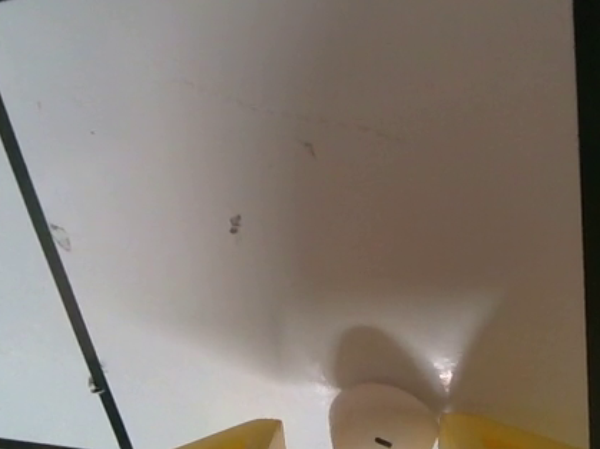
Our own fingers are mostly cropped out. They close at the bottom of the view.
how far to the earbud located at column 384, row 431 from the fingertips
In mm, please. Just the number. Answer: 5
